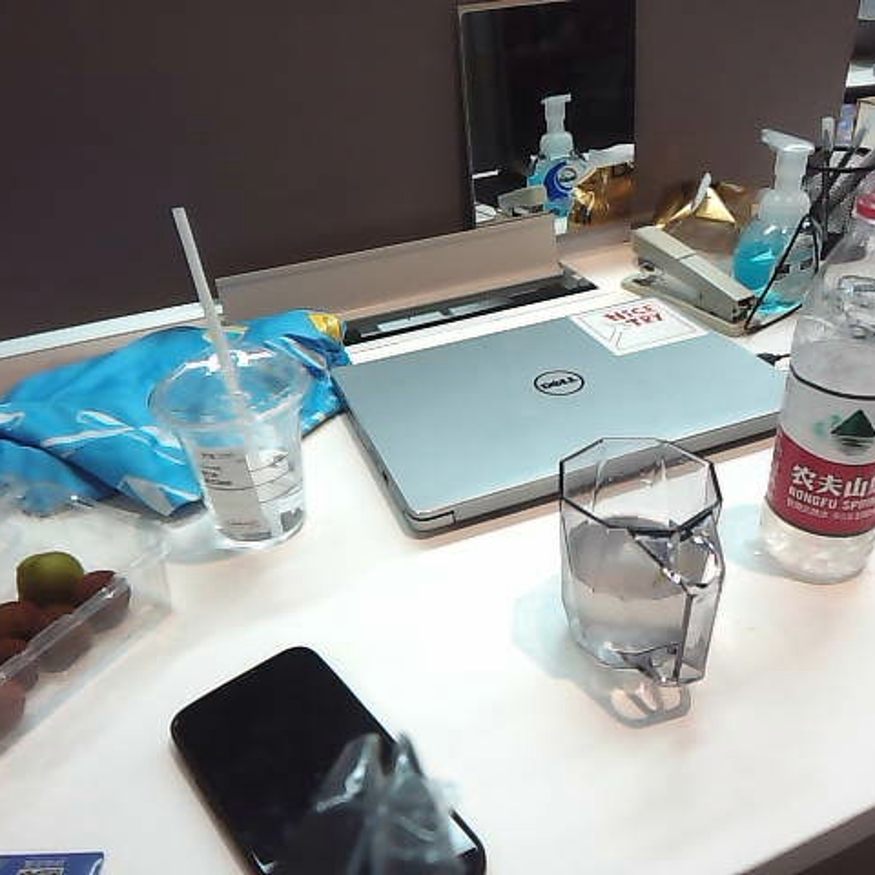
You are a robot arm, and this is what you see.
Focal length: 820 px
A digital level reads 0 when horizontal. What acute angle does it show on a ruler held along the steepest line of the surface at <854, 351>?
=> 79°
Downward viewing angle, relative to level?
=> 33°
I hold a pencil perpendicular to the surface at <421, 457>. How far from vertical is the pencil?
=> 1°
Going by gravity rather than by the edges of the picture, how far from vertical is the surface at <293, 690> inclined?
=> 90°
